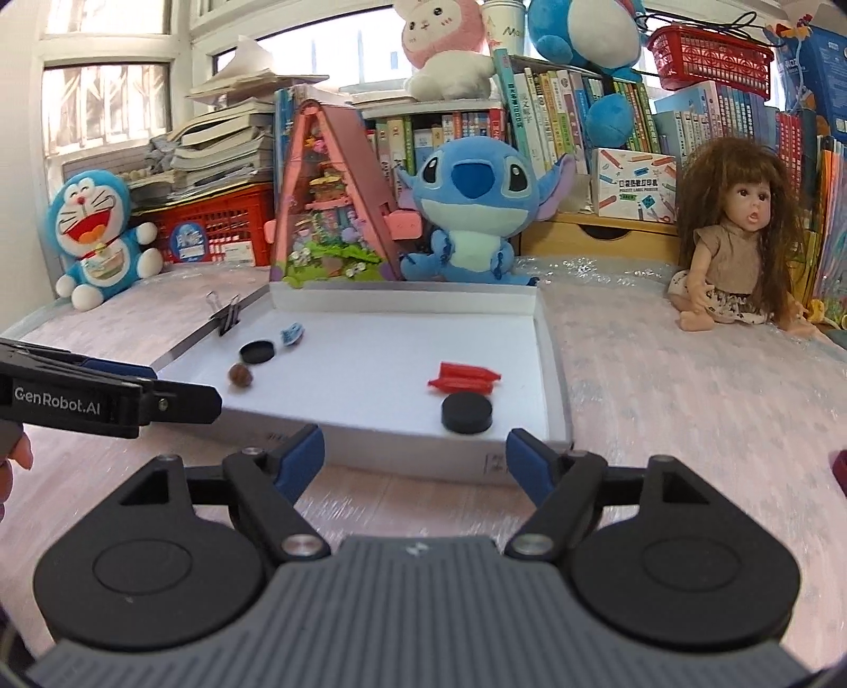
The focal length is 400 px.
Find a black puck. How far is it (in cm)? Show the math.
Position in the image: (466, 412)
Endpoints: (441, 413), (492, 413)
Span in the image = 492 - 441 = 51 px
Physical span ≈ 3.2 cm
Depth = focal length · physical span / span in the image = 400 · 3.2 / 51 = 25.1 cm
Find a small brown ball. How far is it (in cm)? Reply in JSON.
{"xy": [239, 373], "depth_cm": 28.7}
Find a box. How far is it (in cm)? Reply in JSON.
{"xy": [633, 184], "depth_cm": 45.3}
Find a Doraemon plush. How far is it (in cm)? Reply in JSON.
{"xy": [95, 275], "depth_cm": 52.2}
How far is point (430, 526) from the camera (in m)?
0.182
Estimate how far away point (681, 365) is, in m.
0.294
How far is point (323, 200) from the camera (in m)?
0.473
